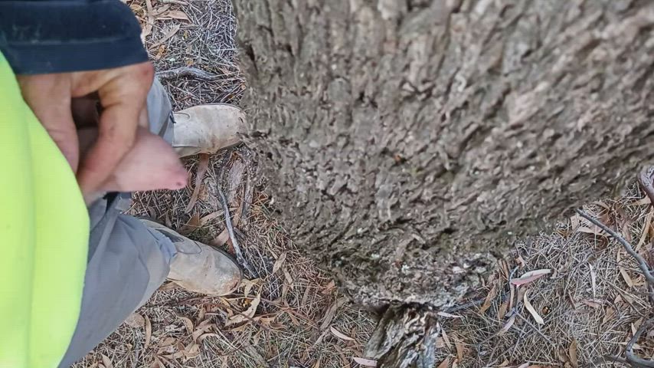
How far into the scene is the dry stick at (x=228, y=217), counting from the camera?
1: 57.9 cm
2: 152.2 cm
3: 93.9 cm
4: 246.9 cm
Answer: 2
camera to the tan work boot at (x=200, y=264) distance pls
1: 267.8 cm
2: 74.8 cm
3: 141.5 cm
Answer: 3
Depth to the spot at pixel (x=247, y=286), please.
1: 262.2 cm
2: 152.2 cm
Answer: 2
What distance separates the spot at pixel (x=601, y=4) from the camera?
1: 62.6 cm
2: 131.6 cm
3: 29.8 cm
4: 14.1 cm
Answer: 1
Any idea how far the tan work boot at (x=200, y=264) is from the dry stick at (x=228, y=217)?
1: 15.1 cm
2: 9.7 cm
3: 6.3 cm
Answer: 1
